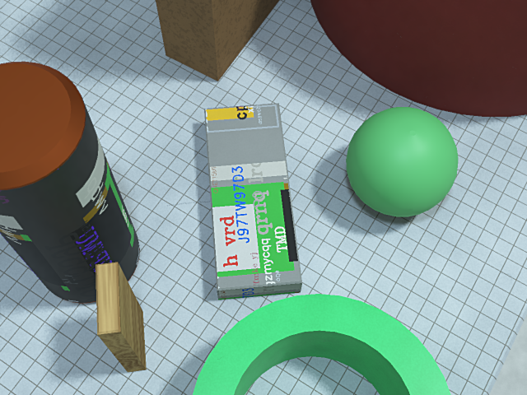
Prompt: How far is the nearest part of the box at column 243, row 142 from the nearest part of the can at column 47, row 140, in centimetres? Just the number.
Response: 4

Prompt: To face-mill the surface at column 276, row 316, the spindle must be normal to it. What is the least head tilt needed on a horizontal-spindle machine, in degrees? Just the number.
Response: 90

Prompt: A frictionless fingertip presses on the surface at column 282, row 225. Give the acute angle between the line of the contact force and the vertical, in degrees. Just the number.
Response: 0

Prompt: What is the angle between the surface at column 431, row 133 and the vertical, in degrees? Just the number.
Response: 68

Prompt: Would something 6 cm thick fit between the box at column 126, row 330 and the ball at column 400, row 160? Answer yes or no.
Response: Yes

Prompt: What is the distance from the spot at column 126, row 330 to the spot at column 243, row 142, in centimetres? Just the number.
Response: 13

